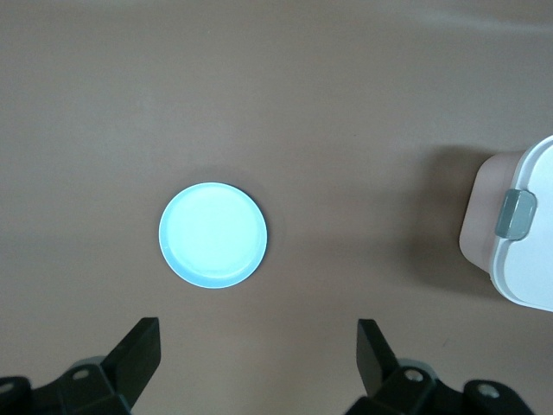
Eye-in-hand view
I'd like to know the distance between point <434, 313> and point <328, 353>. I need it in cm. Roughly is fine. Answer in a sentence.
A string stretched from point <434, 313> to point <328, 353> would measure 21 cm.
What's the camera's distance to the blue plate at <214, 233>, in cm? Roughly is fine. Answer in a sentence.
The depth at the blue plate at <214, 233> is 59 cm.
